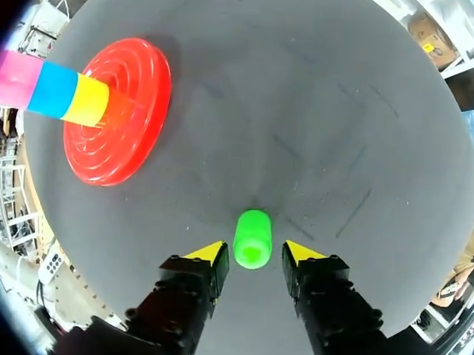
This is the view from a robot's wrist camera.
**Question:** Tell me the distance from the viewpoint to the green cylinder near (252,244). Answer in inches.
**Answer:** The camera is 4.1 inches from the green cylinder near (252,244).

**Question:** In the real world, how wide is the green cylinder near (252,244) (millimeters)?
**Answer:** About 23 millimeters.

